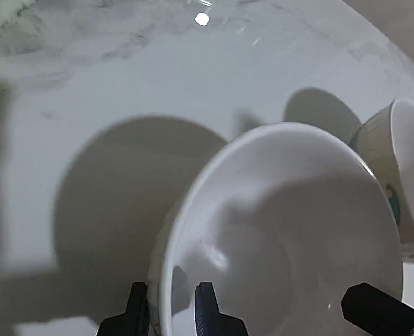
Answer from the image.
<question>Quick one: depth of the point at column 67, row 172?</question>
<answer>5.3 in</answer>
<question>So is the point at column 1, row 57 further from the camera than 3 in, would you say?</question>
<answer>yes</answer>
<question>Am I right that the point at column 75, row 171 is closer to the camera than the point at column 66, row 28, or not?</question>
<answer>yes</answer>
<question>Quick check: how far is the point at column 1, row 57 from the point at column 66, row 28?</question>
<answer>1.7 in</answer>
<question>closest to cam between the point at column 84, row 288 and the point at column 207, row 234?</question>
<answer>the point at column 84, row 288</answer>
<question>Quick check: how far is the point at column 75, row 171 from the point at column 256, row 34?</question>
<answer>6.9 in</answer>
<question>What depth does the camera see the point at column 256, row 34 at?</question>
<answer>9.1 in</answer>
